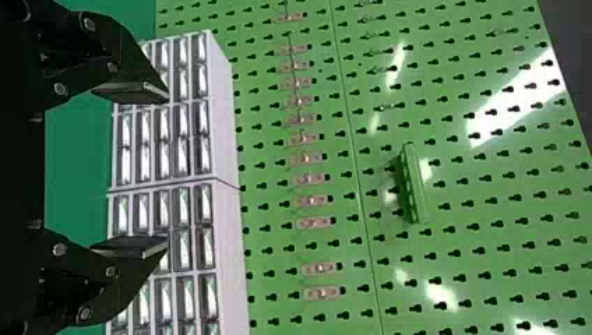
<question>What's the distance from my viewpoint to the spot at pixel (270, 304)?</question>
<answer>The camera is 65.3 cm from the spot at pixel (270, 304).</answer>
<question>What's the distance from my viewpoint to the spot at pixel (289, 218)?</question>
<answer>The camera is 69.0 cm from the spot at pixel (289, 218).</answer>
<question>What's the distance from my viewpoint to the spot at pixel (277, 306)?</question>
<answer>The camera is 65.1 cm from the spot at pixel (277, 306).</answer>
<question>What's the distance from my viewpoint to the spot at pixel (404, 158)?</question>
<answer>The camera is 65.1 cm from the spot at pixel (404, 158).</answer>
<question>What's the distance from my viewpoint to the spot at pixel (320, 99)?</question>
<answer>The camera is 74.4 cm from the spot at pixel (320, 99).</answer>
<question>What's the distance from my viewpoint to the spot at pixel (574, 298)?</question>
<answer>The camera is 58.7 cm from the spot at pixel (574, 298).</answer>
